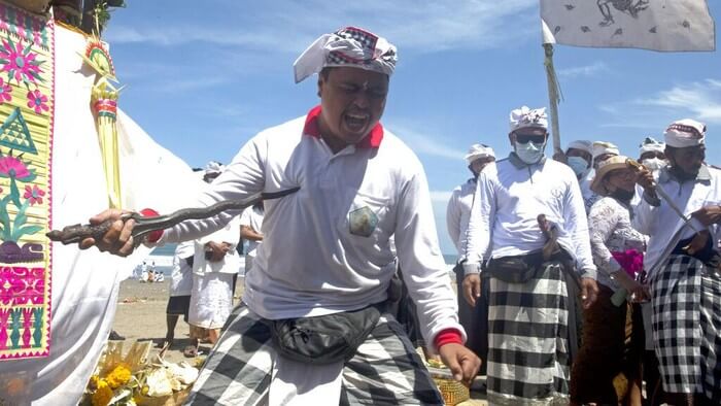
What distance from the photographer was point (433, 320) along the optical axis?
9.89 feet

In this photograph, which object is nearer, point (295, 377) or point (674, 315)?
point (295, 377)

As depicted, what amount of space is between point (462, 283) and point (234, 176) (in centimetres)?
282

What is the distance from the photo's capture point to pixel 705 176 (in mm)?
5543

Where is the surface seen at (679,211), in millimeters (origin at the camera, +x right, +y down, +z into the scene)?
(2268, 62, 5328)

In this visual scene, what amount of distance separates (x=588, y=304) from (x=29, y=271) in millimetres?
3838

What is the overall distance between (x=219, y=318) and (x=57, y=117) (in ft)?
17.7

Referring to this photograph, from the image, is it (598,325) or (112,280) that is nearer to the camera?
(112,280)

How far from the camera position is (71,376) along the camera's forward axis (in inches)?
152

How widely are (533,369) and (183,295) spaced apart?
5668mm

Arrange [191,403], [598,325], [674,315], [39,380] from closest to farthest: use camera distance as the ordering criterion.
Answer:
[191,403] < [39,380] < [674,315] < [598,325]

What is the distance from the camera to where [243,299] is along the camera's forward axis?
325cm

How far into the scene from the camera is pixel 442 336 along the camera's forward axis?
9.64 feet

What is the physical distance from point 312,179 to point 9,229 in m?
1.64

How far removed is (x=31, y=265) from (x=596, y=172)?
4839 millimetres

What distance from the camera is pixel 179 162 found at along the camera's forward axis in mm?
4465

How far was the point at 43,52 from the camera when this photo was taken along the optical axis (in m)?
3.90

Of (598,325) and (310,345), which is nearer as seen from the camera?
(310,345)

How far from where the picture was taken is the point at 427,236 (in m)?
3.14

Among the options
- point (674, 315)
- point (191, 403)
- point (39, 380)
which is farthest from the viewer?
point (674, 315)

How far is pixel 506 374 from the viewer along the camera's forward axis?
5.46 meters

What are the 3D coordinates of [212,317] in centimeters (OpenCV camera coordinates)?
(-176, 137, 894)

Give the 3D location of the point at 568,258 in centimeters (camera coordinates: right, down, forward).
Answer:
(155, 41, 560)
